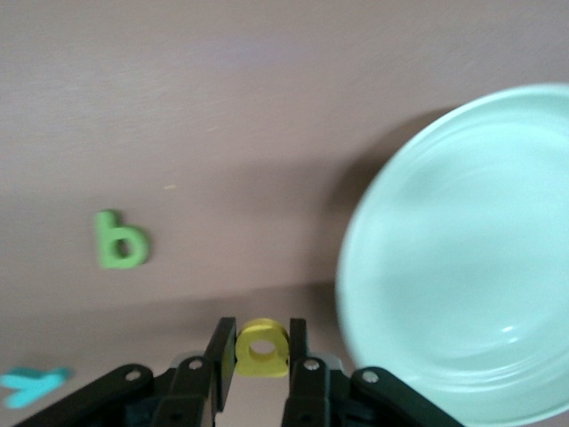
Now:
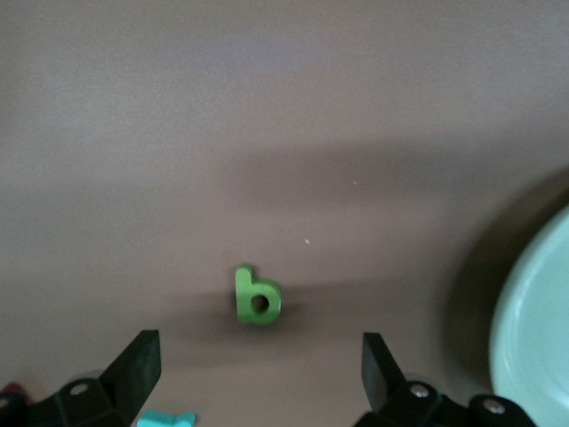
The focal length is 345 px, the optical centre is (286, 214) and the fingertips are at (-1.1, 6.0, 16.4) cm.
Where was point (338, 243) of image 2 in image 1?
[203, 188]
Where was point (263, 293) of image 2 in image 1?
[125, 237]
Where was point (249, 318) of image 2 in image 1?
[111, 261]
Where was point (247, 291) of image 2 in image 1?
[108, 235]
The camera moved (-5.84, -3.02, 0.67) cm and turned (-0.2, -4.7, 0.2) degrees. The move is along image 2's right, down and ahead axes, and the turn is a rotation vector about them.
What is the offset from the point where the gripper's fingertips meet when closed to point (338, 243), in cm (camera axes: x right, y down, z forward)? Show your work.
In image 1: (203, 188)
Lens distortion: small
With the camera's turn undone = (203, 188) rotated by (0.2, 4.7, -0.2) degrees = (232, 187)
Parallax in x = 232 - 338 = -106 px
Pixels from centre = 232 - 286 = -54 px
Depth = (focal length * move right - pixels from centre * move ahead) / parallax = (345 * (-5.84) - (-54) * 0.67) / (-106) = (-2014.8 - (-36.18)) / (-106) = -1978.62 / (-106) = 18.7 cm
Right of the camera = (x - centre x) * depth / focal length = (338 - 286) * 18.7 / 345 = 2.8 cm
Down from the camera = (y - centre y) * depth / focal length = (243 - 214) * 18.7 / 345 = 1.6 cm
From the fingertips = (right, down, depth) - fingertips = (2.8, 1.6, 18.7) - (-1.1, 6.0, 16.4) = (3.9, -4.4, 2.3) cm
Is that point where the fingertips would close? no
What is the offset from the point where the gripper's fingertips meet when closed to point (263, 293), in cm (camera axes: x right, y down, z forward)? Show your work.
In image 1: (125, 237)
Lens distortion: small
With the camera's turn undone = (125, 237) rotated by (0.2, 4.7, -0.2) degrees = (158, 236)
Parallax in x = 158 - 263 = -105 px
Pixels from centre = 158 - 286 = -128 px
Depth = (focal length * move right - pixels from centre * move ahead) / parallax = (345 * (-5.84) - (-128) * 0.67) / (-105) = (-2014.8 - (-85.76)) / (-105) = -1929.04 / (-105) = 18.4 cm
Right of the camera = (x - centre x) * depth / focal length = (263 - 286) * 18.4 / 345 = -1.2 cm
Down from the camera = (y - centre y) * depth / focal length = (293 - 214) * 18.4 / 345 = 4.2 cm
From the fingertips = (right, down, depth) - fingertips = (-1.2, 4.2, 18.4) - (-1.1, 6.0, 16.4) = (-0.1, -1.8, 2.0) cm
Is that point where the fingertips would close? no
